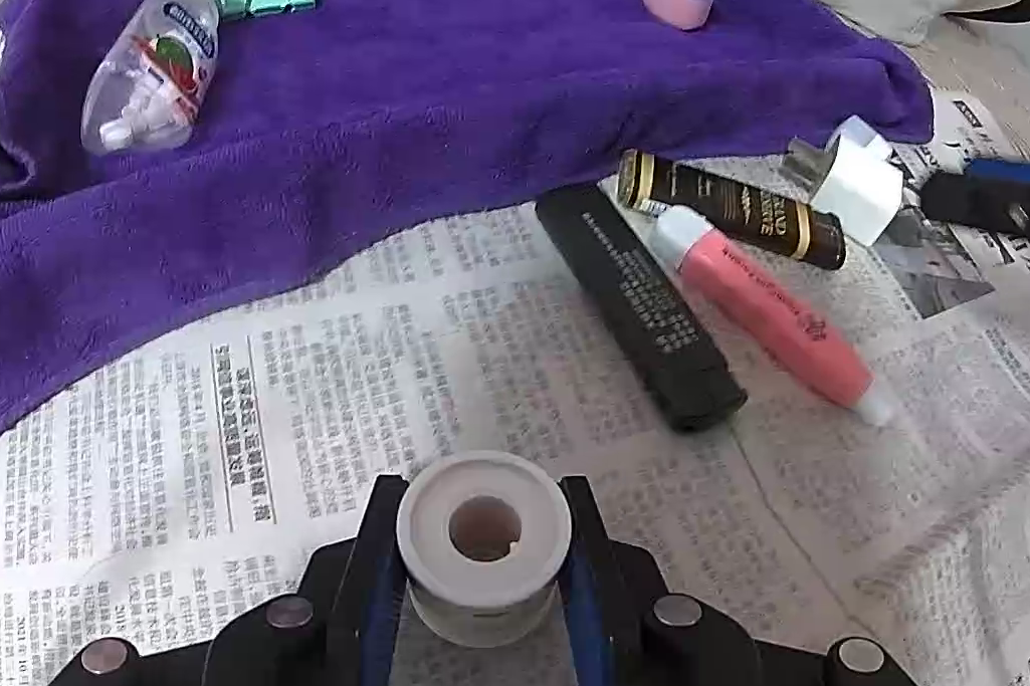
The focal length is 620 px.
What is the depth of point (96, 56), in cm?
20.0
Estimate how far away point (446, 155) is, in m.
0.153
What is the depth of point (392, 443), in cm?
13.7
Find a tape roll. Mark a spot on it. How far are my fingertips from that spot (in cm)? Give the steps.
Where the fingertips would meet: pixel (478, 498), depth ≈ 13.1 cm
Tape roll: pixel (480, 526), depth ≈ 10.0 cm
Ahead = object depth - fingertip depth = 10.0 - 13.1 = -3.1 cm
Right of the fingertips ≈ 0.0 cm
Down from the fingertips ≈ -0.3 cm
Total distance = √(ahead² + right² + down²) = √((-3.1)² + 0.0² + (-0.3)²) = 3.1 cm
